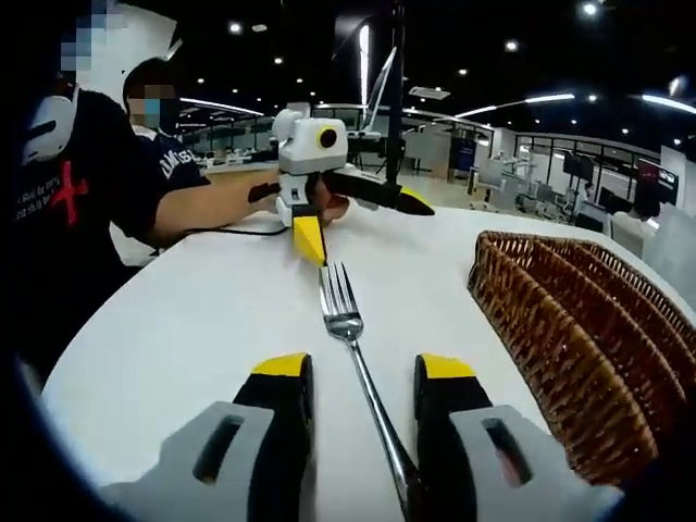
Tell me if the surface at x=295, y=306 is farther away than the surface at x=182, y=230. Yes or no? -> no
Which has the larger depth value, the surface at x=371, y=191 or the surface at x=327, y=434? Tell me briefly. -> Probably the surface at x=371, y=191.
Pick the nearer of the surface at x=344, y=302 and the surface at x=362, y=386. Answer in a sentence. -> Pretty sure it's the surface at x=362, y=386.
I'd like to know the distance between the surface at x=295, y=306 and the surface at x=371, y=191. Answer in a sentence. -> They're about 165 millimetres apart.
